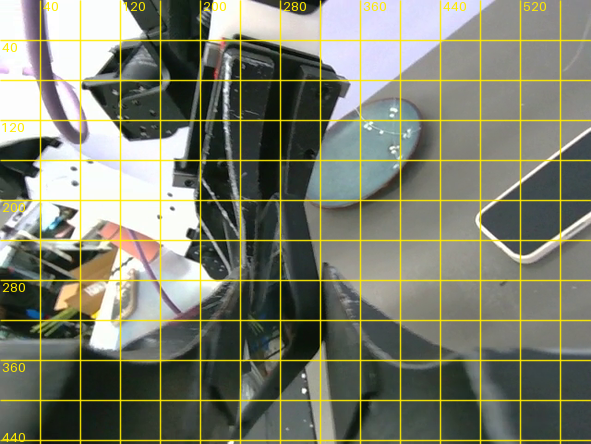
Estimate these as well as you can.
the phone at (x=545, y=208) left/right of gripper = right
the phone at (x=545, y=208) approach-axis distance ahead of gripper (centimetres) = 15
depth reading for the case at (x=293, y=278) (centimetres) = 14
